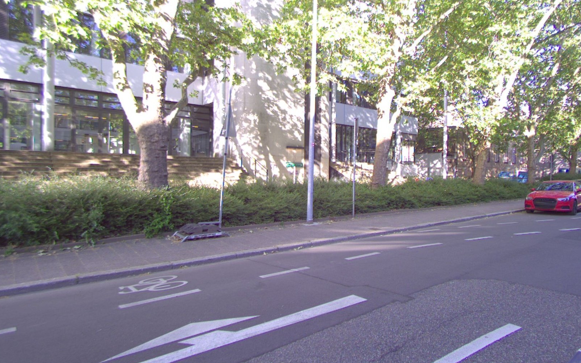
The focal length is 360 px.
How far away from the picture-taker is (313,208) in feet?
37.5

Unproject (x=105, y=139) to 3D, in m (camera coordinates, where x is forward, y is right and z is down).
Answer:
(22.43, -11.40, -2.52)

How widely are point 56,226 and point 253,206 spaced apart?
14.7 feet

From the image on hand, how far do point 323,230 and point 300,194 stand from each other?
2.61 meters

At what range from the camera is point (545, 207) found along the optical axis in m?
14.6

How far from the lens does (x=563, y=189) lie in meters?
14.7

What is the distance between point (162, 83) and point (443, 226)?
887cm

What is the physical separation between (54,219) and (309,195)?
20.4 feet

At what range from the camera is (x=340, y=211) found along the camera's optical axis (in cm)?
1165

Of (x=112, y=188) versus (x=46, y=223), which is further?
(x=112, y=188)

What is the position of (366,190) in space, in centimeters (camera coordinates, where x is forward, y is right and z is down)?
(1327, 282, 30)

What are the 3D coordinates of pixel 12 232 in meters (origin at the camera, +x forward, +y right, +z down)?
(6.42, -4.84, 0.86)

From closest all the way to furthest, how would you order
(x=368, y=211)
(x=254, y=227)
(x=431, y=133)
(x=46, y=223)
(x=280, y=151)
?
(x=46, y=223)
(x=254, y=227)
(x=368, y=211)
(x=280, y=151)
(x=431, y=133)

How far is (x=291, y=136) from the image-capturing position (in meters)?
20.4

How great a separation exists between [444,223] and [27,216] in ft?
36.3

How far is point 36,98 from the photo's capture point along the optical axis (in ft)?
58.9

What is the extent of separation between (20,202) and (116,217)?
63.9 inches

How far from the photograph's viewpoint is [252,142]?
1912 centimetres

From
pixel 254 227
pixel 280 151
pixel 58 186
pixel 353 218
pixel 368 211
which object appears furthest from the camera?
pixel 280 151

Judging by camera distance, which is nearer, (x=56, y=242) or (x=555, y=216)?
(x=56, y=242)

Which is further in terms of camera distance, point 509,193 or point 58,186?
point 509,193

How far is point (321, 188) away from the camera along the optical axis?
1200cm

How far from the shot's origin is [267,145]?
63.8 feet
